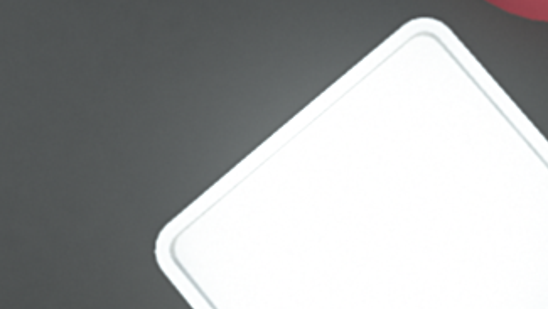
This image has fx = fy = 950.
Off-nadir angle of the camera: 7°
